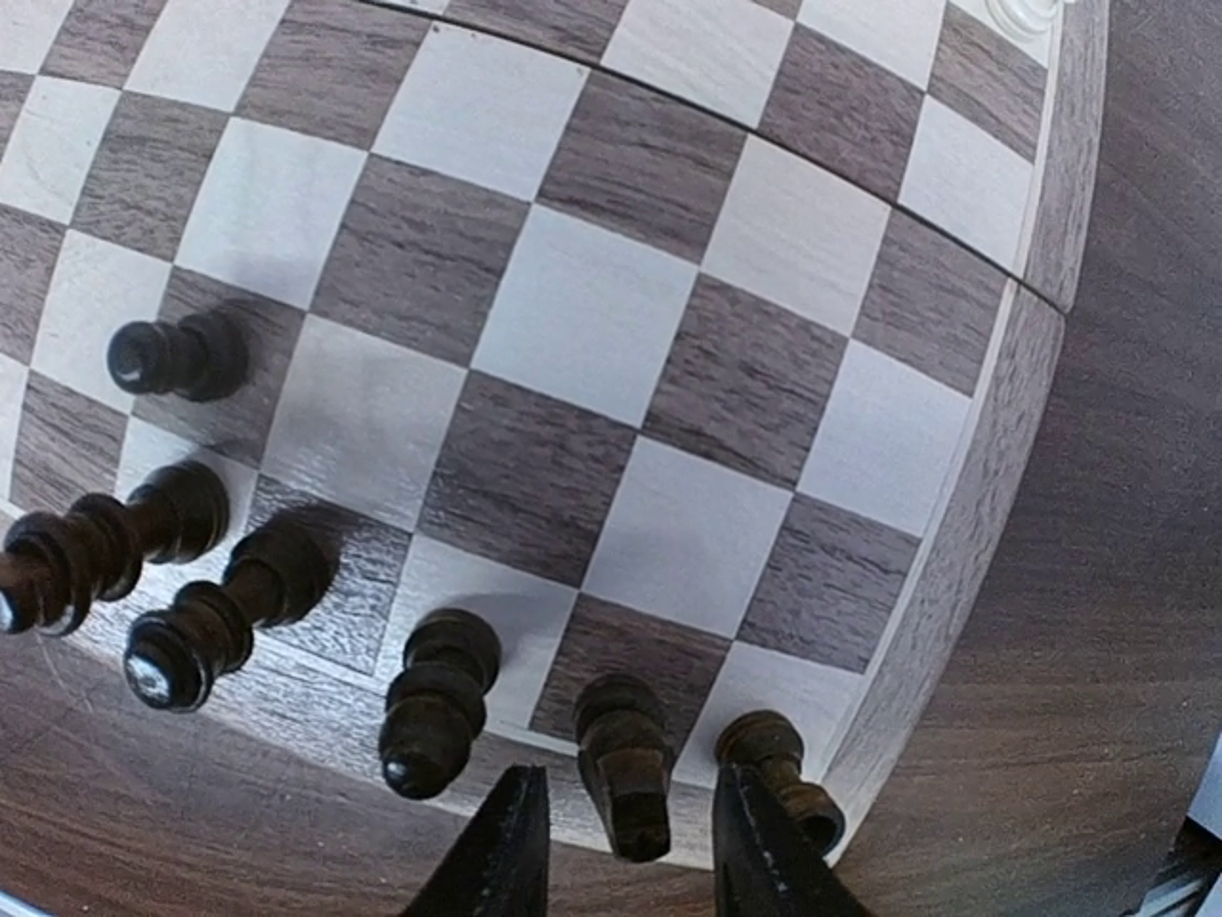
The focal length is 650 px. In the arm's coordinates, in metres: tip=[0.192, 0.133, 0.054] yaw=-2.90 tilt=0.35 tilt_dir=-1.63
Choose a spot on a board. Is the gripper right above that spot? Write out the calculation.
Board: pixel (592, 325)
Going straight down, the gripper lands at: (630, 800)
Offset right in the picture ≈ -0.003 m
Offset up in the picture ≈ 0.075 m
Picture right, in the arm's axes = (cos(yaw), sin(yaw)) = (cos(-2.90), sin(-2.90)) = (-0.971, -0.239)
Picture up, in the arm's axes = (-sin(yaw), cos(yaw)) = (0.239, -0.971)
Move = offset right × picture right + offset up × picture up = -0.003 × (-0.971, -0.239) + 0.075 × (0.239, -0.971) = (0.021, -0.072) m
New position = tip + move = (0.192, 0.133) + (0.021, -0.072) = (0.213, 0.061) m
Length of the move = √(0.021² + (-0.072)²) = 0.075 m
Lined up (within 0.02 m)? 0.075 ≥ 0.02, so no
